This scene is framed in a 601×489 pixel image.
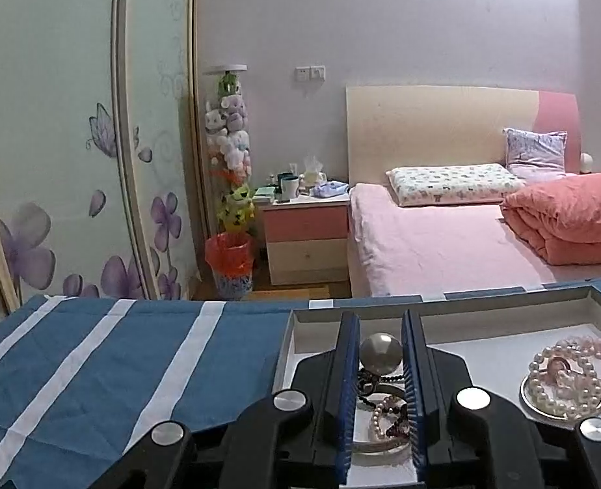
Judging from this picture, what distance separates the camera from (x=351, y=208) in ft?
6.410

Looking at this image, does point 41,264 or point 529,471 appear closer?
point 529,471

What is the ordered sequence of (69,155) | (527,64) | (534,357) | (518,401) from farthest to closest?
(527,64), (69,155), (534,357), (518,401)

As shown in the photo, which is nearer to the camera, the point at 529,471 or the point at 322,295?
the point at 529,471

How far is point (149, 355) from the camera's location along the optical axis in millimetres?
377

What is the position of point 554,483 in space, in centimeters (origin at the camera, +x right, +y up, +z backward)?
(4.5, -4.7, -5.5)

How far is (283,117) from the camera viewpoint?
7.199 feet

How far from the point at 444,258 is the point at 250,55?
1590 millimetres

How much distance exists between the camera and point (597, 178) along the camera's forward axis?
46.33 inches

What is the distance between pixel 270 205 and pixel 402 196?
2.148 feet

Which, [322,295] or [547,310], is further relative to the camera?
[322,295]

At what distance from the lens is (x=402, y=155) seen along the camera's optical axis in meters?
2.142

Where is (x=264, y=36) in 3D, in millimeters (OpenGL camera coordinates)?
(-246, 1155, -2052)

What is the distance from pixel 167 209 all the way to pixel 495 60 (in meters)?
1.991

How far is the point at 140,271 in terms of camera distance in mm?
1586

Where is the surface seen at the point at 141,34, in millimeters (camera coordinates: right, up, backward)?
(-726, 867, -1460)

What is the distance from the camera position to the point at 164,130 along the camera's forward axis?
1.801 metres

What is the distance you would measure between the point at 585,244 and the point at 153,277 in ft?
5.365

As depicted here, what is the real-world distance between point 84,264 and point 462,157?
1956 millimetres

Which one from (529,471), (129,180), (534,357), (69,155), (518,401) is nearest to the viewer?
(529,471)

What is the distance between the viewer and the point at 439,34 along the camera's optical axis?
1.969 m

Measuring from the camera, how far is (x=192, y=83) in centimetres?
210.7

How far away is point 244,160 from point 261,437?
83.62 inches
